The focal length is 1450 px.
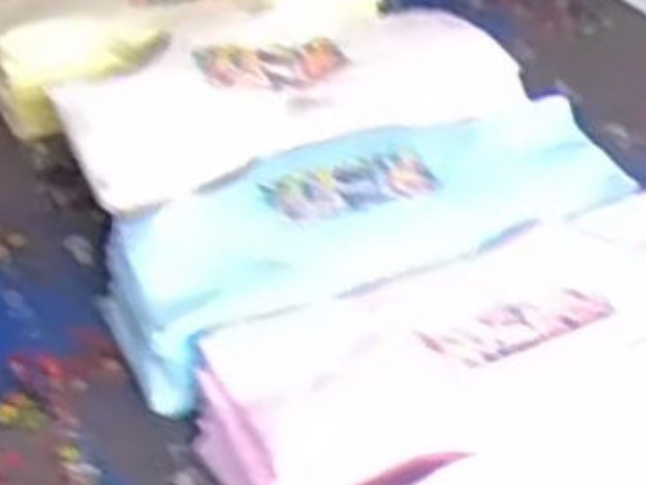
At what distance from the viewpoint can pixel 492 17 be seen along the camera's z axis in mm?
1126

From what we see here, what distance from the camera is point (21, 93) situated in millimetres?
992

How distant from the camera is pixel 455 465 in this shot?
631 mm

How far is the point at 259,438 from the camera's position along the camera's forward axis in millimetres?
690

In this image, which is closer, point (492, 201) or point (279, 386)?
point (279, 386)

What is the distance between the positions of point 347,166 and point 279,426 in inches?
8.48

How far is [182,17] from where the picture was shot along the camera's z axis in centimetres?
102.5

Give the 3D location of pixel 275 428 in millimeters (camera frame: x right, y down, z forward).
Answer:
(-22, 87, 685)

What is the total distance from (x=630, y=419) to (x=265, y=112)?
1.221 ft

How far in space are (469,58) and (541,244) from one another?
0.772 ft

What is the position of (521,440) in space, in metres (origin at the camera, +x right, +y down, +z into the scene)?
(0.089, 0.089, 0.647)

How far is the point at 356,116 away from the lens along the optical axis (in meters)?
0.939

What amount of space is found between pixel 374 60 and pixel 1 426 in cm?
34.4

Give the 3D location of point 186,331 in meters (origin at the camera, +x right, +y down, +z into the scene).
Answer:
(-0.070, 0.046, 0.759)

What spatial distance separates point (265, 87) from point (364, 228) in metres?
0.166

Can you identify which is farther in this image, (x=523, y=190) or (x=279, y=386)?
(x=523, y=190)

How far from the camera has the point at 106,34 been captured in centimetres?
101.1

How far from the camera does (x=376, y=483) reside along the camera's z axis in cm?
64.4

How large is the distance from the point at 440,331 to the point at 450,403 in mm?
49

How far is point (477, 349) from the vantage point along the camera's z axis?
696 millimetres
